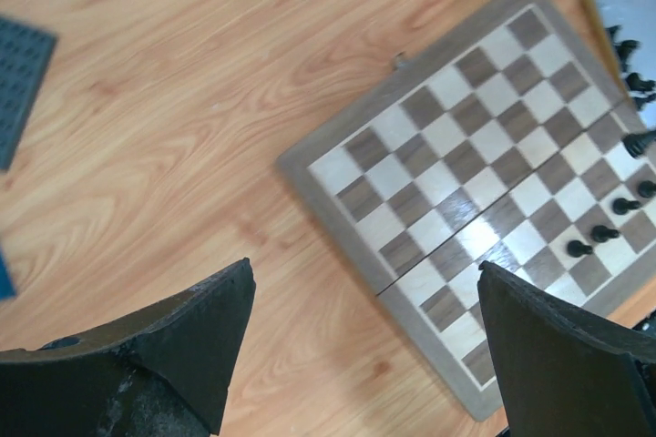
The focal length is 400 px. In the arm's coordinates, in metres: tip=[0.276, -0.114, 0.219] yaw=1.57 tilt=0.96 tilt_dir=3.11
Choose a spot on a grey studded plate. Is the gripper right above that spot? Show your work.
Grey studded plate: at (8, 82)
Spot straight below the gripper: (357, 258)
Error right in the picture ≈ -0.297 m
Error up in the picture ≈ 0.147 m
Picture right, in the arm's axes = (cos(yaw), sin(yaw)) = (cos(1.57), sin(1.57)) = (0.001, 1.000)
Picture up, in the arm's axes = (-sin(yaw), cos(yaw)) = (-1.000, 0.001)
Move = error right · picture right + error up · picture up = -0.297 · (0.001, 1.000) + 0.147 · (-1.000, 0.001) = (-0.147, -0.297) m
Target = tip + move = (0.276, -0.114) + (-0.147, -0.297) = (0.129, -0.411) m
Distance to move = √((-0.147)² + (-0.297)²) = 0.331 m
Lined up (within 0.02 m)? 0.331 ≥ 0.02, so no
